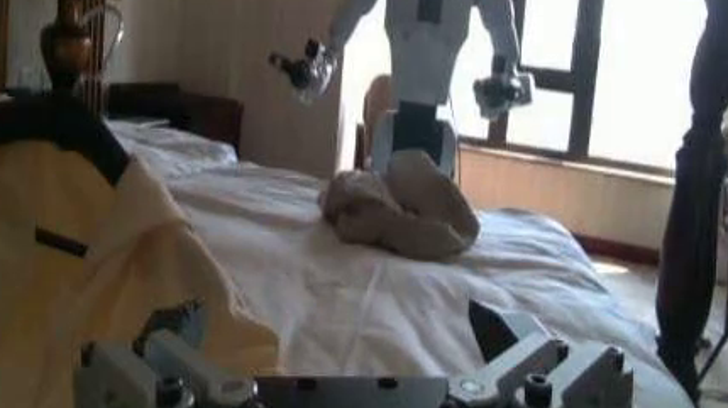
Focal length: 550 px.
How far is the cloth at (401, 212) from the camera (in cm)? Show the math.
Real size ≈ 29.3 cm
Opposite edges: (339, 236), (459, 191)
Apparent size = √((459 − 339)² + (236 − 191)²) = 128 px
Distance from the camera = focal length × real size / apparent size = 550 × 29.3 / 128 = 125.9 cm
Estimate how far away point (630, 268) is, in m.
4.049
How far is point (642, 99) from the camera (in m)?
4.265
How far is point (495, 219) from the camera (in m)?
1.457
